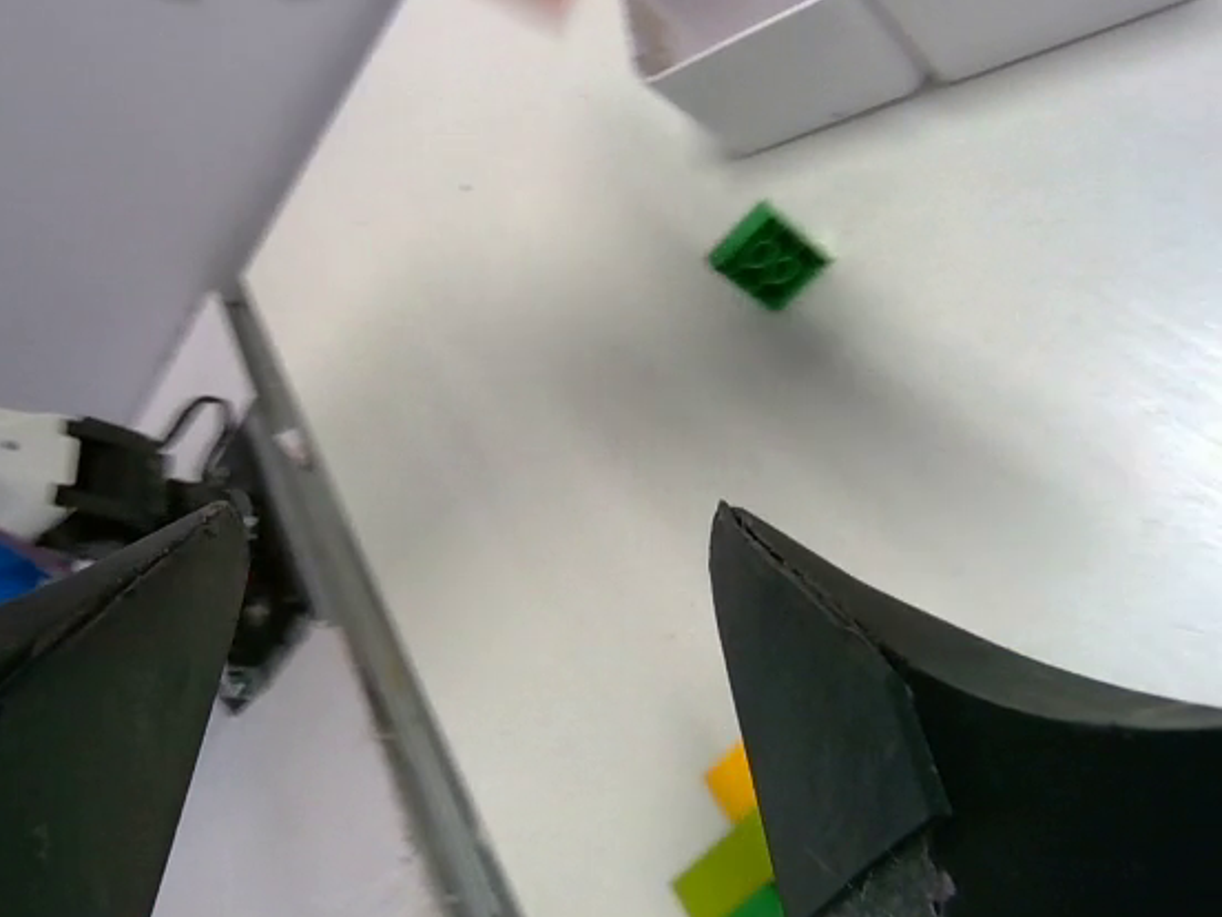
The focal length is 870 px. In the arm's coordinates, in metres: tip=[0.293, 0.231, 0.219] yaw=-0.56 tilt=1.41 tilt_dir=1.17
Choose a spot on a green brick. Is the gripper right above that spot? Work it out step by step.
Green brick: at (767, 255)
Where the gripper would land: (934, 683)
Error right in the picture ≈ -0.019 m
Error up in the picture ≈ 0.163 m
Picture right, in the arm's axes = (cos(yaw), sin(yaw)) = (cos(-0.56), sin(-0.56)) = (0.847, -0.531)
Picture up, in the arm's axes = (-sin(yaw), cos(yaw)) = (0.531, 0.847)
Move = error right × picture right + error up × picture up = -0.019 × (0.847, -0.531) + 0.163 × (0.531, 0.847) = (0.070, 0.148) m
New position = tip + move = (0.293, 0.231) + (0.070, 0.148) = (0.363, 0.379) m
Length of the move = √(0.070² + 0.148²) = 0.164 m
Lined up (within 0.02 m)? 0.164 ≥ 0.02, so no
